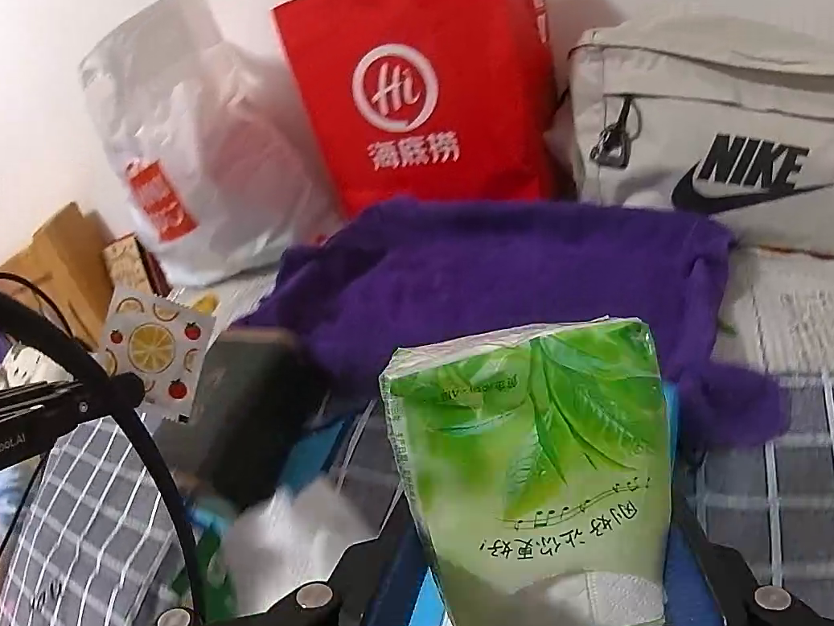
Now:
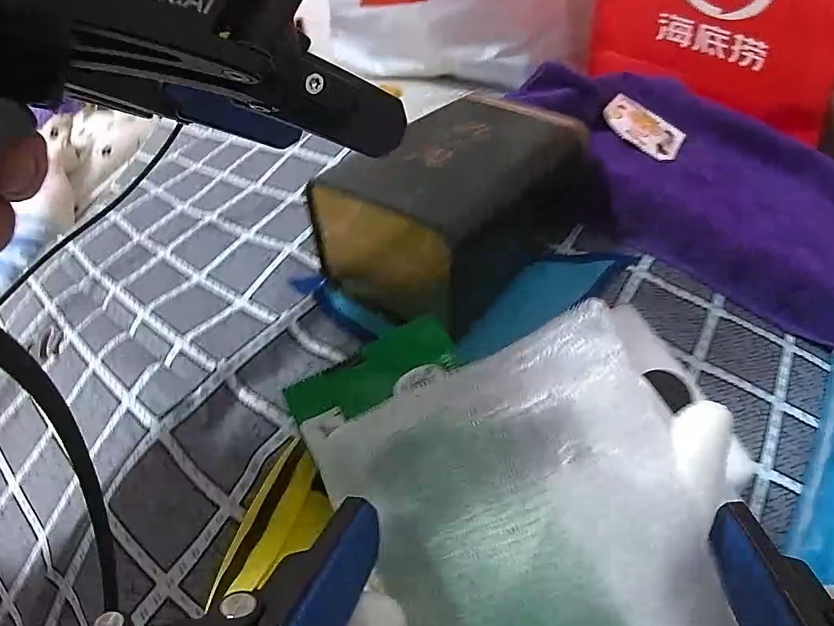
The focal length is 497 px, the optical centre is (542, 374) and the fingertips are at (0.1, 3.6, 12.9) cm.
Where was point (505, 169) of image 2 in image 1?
[232, 405]
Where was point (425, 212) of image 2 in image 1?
[185, 467]
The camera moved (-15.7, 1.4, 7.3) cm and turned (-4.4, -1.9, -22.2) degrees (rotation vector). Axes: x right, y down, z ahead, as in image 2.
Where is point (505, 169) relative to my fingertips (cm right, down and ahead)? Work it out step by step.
Same point in image 1: (232, 405)
Lens distortion: too large to triangulate
Depth ≈ 19.2 cm
Right of the camera ≈ -1.5 cm
Down from the camera ≈ -8.5 cm
From the fingertips = (right, down, depth) - fingertips = (-1.5, -8.5, 19.2) - (0.1, 3.6, 12.9) = (-1.6, -12.1, 6.3) cm
Would the fingertips close on that exact spot? no
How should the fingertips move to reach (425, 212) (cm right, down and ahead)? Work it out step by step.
Same point in image 1: (185, 467)
Lens distortion: too large to triangulate
Depth ≈ 16.7 cm
Right of the camera ≈ -4.2 cm
Down from the camera ≈ -5.8 cm
From the fingertips = (right, down, depth) - fingertips = (-4.2, -5.8, 16.7) - (0.1, 3.6, 12.9) = (-4.3, -9.4, 3.8) cm
Would the fingertips close on that exact spot? no
